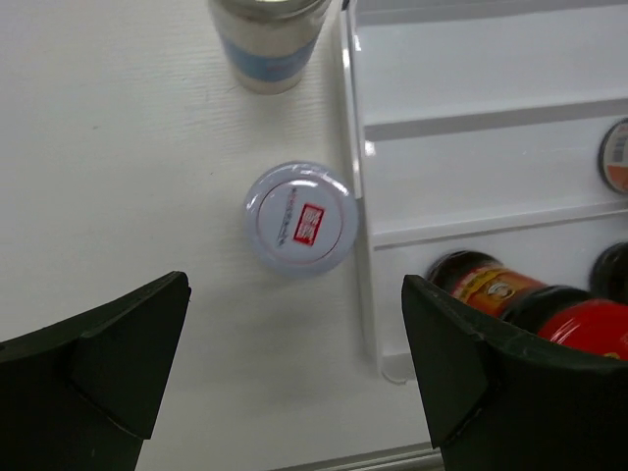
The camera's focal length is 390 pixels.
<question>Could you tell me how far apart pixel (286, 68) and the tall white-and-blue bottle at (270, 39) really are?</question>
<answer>2 inches</answer>
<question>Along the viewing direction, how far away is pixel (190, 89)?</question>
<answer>11 inches</answer>
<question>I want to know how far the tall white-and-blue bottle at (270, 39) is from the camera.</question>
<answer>7 inches</answer>
